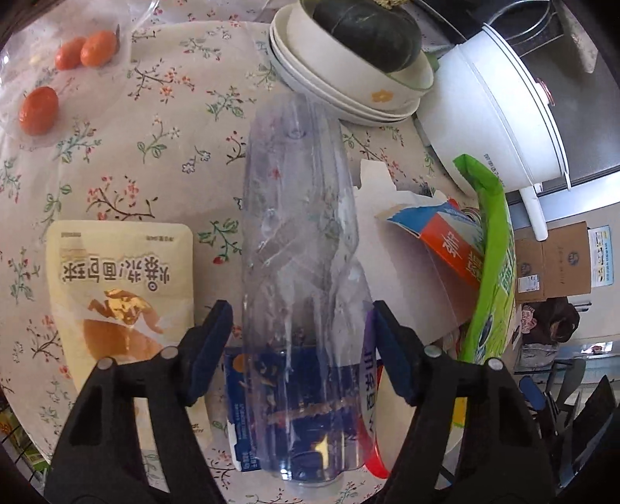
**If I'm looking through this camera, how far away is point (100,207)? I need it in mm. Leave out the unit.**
112

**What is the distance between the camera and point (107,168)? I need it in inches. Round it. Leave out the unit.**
5

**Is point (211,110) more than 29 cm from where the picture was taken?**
No.

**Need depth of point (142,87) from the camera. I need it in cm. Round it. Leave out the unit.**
13

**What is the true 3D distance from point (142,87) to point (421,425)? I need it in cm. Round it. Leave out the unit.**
25

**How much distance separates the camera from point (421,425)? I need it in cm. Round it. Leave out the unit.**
4

